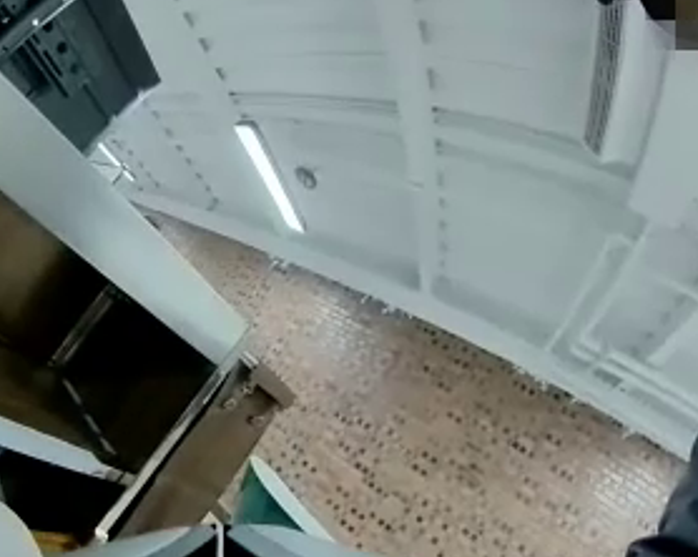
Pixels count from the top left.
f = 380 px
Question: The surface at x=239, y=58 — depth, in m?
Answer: 2.752 metres.

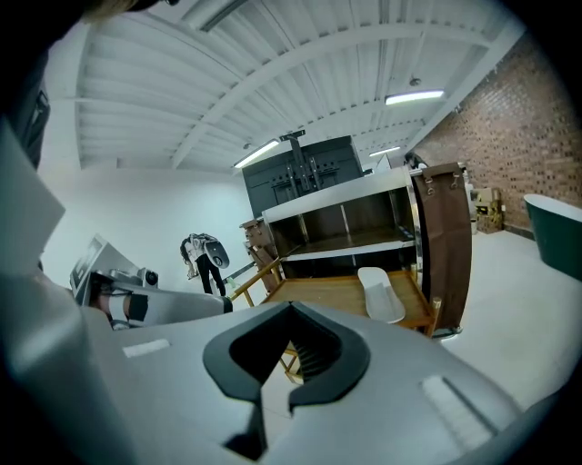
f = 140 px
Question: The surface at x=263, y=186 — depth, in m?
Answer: 1.356 metres.

